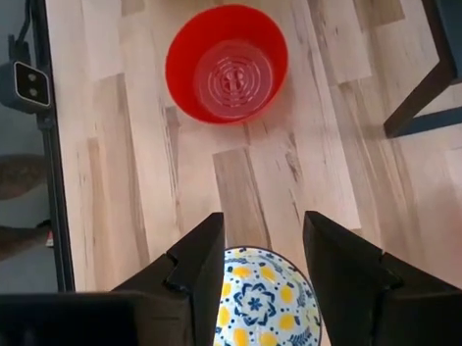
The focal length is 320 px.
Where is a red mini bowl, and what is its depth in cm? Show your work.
Pixel: (228, 52)
Endpoints: (166, 64), (286, 64)
Size in pixels = 286 - 166 = 120 px
Actual size ≈ 11.9 cm
Depth = focal length × actual size / size in pixels = 320 × 11.9 / 120 = 31.7 cm
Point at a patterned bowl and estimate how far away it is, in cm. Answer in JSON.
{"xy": [269, 317], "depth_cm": 30.2}
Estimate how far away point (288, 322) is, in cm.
29.2
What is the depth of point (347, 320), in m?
0.073
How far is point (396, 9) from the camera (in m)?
0.320
